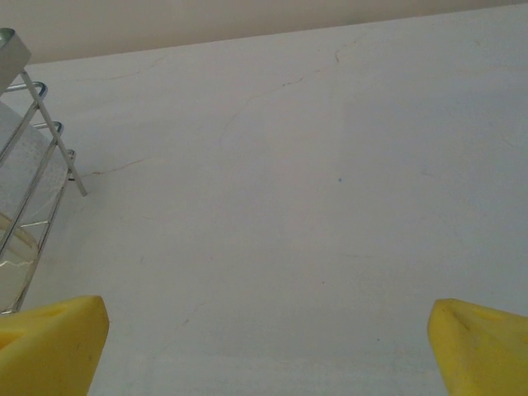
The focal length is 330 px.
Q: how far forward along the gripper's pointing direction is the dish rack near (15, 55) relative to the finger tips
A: 5.1 inches
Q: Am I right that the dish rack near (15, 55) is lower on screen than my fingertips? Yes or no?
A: no
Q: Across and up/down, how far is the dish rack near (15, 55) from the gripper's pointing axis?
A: left 5.7 inches, up 2.5 inches
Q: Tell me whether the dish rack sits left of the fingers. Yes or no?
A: yes
